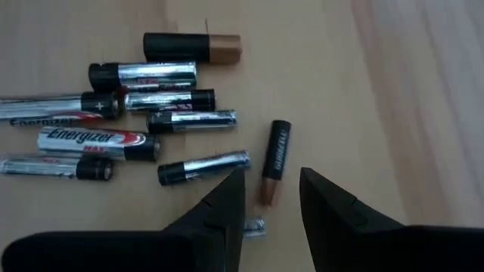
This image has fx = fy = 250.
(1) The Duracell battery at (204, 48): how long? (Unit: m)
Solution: 0.048
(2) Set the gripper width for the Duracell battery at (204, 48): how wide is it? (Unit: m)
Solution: 0.013
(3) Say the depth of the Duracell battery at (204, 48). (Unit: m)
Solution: 0.123
